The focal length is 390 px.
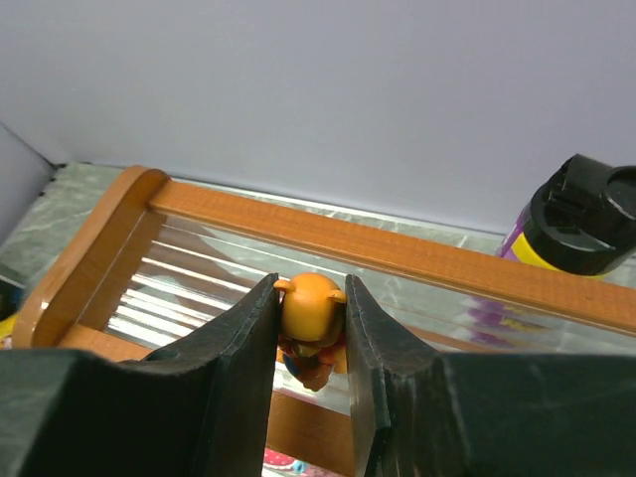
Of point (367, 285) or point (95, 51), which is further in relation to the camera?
point (95, 51)

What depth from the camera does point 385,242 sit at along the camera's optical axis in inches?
7.31

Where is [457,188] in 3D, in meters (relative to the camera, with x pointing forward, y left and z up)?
(0.472, -0.159, 0.058)

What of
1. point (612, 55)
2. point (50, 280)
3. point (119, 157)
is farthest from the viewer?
point (119, 157)

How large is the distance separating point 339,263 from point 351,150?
0.973 feet

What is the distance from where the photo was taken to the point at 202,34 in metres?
0.365

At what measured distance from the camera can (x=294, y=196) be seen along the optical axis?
56.8 cm

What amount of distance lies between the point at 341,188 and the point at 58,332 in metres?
0.401

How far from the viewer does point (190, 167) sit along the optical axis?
1.897ft

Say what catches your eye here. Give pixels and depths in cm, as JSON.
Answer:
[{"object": "black cap", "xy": [586, 213], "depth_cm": 21.6}, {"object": "orange toy", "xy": [313, 313], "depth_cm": 13.0}, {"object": "shelf", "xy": [397, 251], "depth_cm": 18.2}]

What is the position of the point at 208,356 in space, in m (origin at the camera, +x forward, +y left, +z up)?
(0.073, 0.022, -0.023)

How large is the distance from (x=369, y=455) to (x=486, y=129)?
0.377m

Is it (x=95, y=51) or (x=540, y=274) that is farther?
(x=95, y=51)

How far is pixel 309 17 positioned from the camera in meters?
0.323

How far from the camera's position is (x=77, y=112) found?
0.519 meters

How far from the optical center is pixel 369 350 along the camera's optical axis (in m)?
0.079

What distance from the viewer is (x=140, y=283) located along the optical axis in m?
0.204

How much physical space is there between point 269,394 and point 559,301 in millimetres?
128
